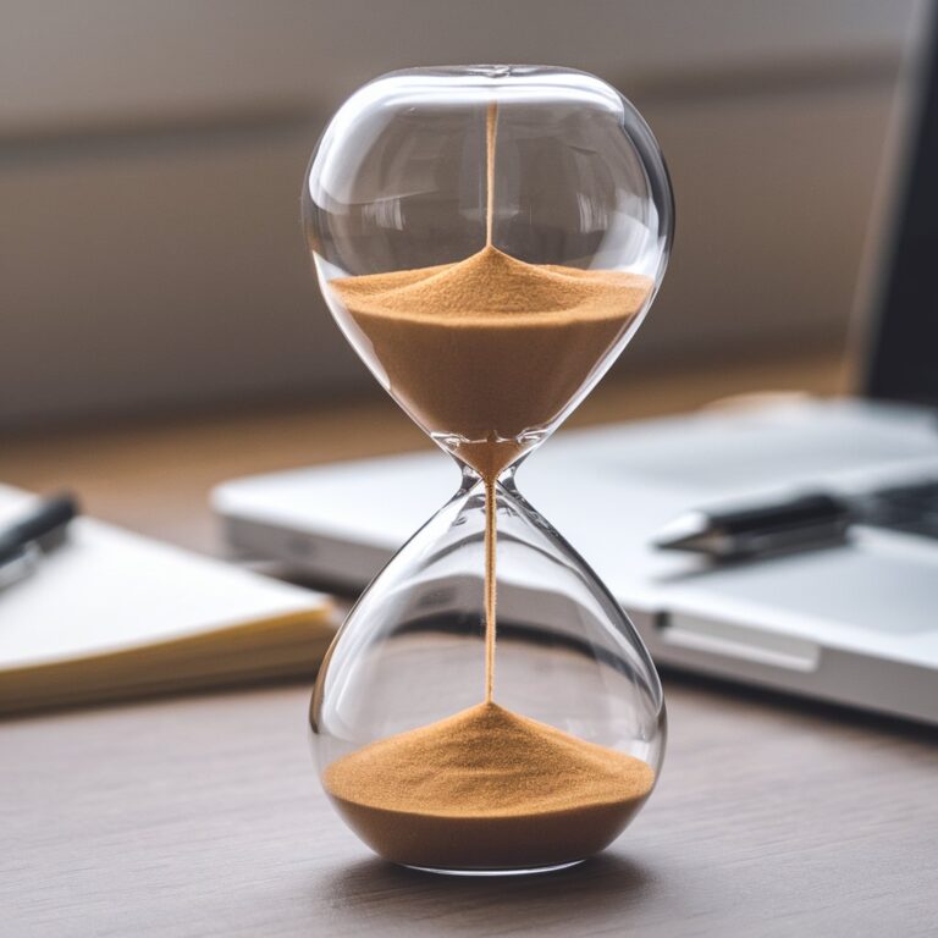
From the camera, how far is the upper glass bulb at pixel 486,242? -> I'd estimate 0.479 metres.
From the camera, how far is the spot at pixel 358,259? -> I'd estimate 0.483 metres.
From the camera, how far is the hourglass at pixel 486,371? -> I'd estimate 0.471 metres.
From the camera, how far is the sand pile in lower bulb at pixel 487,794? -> I'd estimate 0.488 metres.
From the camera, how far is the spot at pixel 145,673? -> I'd estimate 0.621 metres.
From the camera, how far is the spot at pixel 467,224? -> I'd estimate 0.480 metres.
